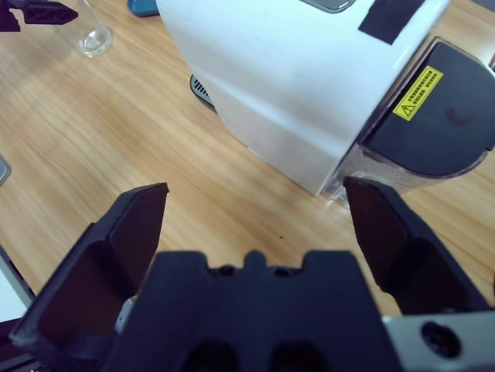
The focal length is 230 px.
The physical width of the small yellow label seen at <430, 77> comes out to 1.3 cm.
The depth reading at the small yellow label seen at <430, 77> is 15.7 cm.
